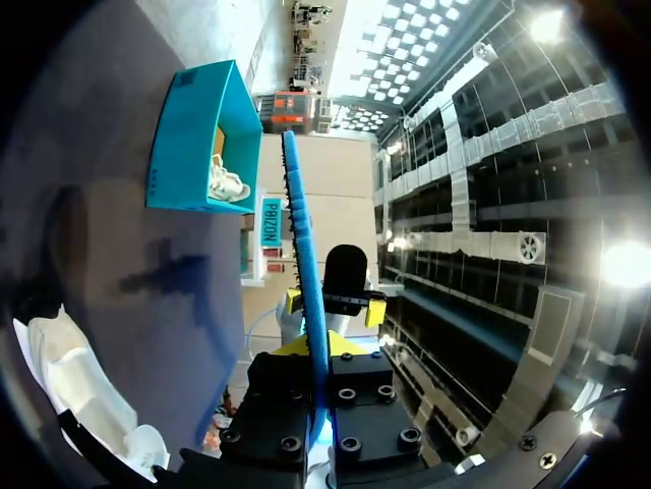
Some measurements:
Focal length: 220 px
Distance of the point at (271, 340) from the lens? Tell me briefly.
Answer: The camera is separated from the point at (271, 340) by 2122 millimetres.
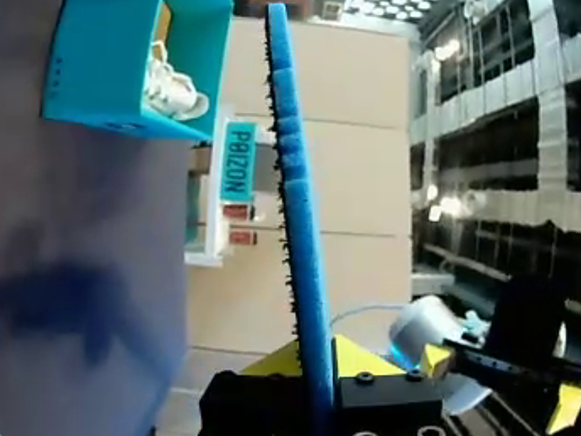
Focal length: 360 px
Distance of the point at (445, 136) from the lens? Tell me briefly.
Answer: The camera is separated from the point at (445, 136) by 6827 millimetres.
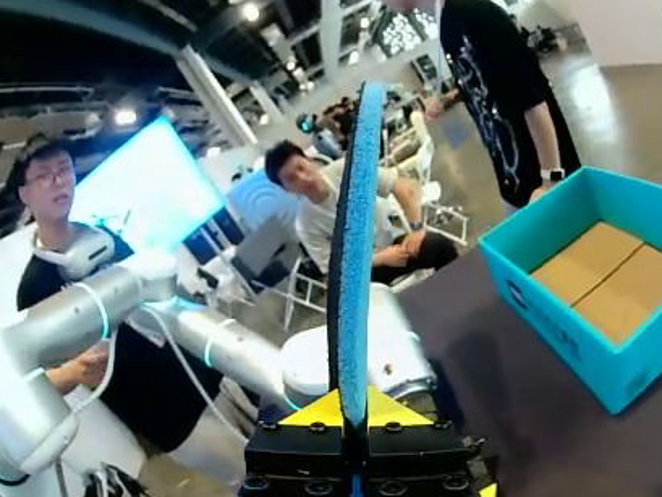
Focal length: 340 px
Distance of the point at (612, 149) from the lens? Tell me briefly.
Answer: The camera is separated from the point at (612, 149) by 2084 millimetres.
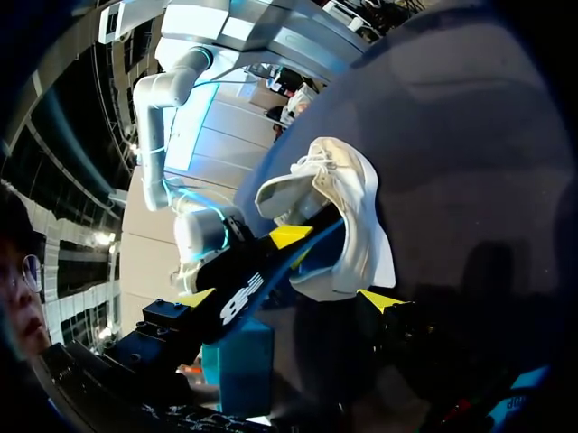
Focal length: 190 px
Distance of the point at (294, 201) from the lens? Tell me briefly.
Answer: The camera is separated from the point at (294, 201) by 245 millimetres.
